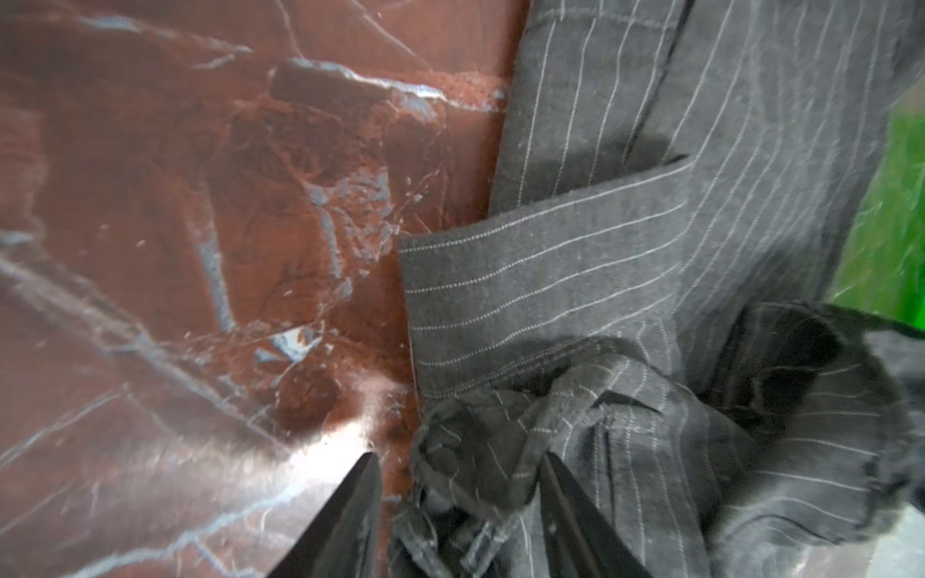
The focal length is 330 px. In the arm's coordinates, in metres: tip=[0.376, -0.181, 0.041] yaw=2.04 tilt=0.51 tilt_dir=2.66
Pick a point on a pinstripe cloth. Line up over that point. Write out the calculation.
Pinstripe cloth: pixel (621, 335)
Going straight down, the gripper lands at: (457, 475)
Error right in the image ≈ 0.068 m
Error up in the image ≈ 0.028 m
Image right, in the arm's axes = (cos(yaw), sin(yaw)) = (cos(2.04), sin(2.04)) = (-0.452, 0.892)
Image up, in the arm's axes = (-sin(yaw), cos(yaw)) = (-0.892, -0.452)
Move = error right * image right + error up * image up = 0.068 * (-0.452, 0.892) + 0.028 * (-0.892, -0.452) = (-0.056, 0.048) m
New position = tip + move = (0.376, -0.181) + (-0.056, 0.048) = (0.320, -0.133) m
Length of the move = sqrt((-0.056)^2 + 0.048^2) = 0.074 m
Lined up to begin with (within 0.02 m)? 0.074 >= 0.02, so no
